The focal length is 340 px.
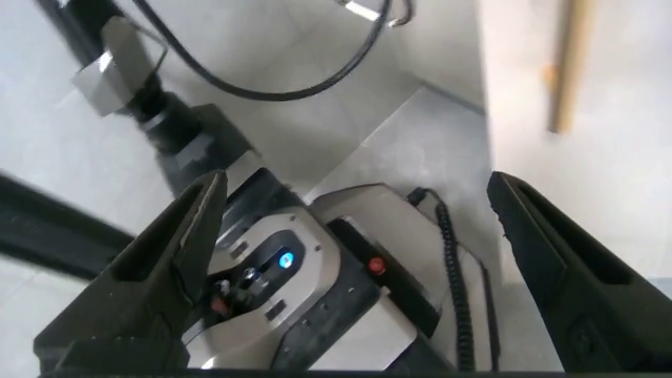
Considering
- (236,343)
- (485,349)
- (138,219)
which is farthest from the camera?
(138,219)

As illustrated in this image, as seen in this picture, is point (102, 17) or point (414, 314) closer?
point (102, 17)

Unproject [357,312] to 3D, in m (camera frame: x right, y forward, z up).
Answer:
(0.025, 0.379, -0.136)

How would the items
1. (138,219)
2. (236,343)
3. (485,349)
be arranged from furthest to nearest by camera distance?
1. (138,219)
2. (485,349)
3. (236,343)

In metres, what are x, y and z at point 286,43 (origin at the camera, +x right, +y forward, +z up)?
(-0.120, 0.838, 0.359)

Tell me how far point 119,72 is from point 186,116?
14.6 cm

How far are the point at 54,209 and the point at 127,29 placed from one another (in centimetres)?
30.3

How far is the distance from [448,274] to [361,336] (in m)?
0.30

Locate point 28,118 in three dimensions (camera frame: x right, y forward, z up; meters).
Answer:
(-0.594, 0.659, 0.140)

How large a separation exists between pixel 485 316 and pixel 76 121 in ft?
2.88

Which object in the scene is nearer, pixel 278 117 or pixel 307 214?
pixel 307 214

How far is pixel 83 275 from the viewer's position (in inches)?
11.27

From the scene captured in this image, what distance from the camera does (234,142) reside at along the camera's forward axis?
1.957 feet

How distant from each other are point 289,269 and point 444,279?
30.9cm

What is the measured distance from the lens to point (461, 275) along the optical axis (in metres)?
0.59

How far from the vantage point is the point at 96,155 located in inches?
29.87

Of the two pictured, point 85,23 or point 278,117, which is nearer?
point 85,23

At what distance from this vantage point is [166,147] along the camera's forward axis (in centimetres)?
60.5

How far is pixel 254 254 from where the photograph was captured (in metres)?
0.47

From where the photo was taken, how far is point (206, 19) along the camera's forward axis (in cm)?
75.1

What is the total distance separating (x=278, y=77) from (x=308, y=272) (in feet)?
2.04

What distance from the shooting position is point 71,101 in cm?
67.7

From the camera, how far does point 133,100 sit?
0.51 metres
